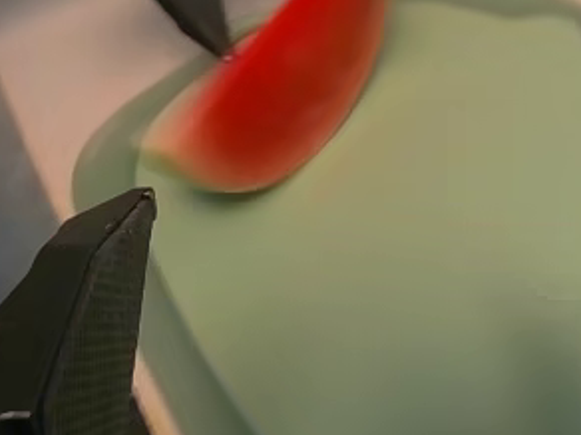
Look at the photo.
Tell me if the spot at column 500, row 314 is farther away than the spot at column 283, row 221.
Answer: no
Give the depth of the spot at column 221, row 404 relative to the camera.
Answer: 23.0 cm
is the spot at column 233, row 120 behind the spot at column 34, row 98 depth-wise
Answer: no
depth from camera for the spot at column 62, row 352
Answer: 9.0 cm
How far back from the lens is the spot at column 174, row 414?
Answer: 23.2 cm
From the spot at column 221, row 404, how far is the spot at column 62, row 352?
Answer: 14.5 cm
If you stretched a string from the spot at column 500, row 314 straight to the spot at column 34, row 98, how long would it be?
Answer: 26.3 cm
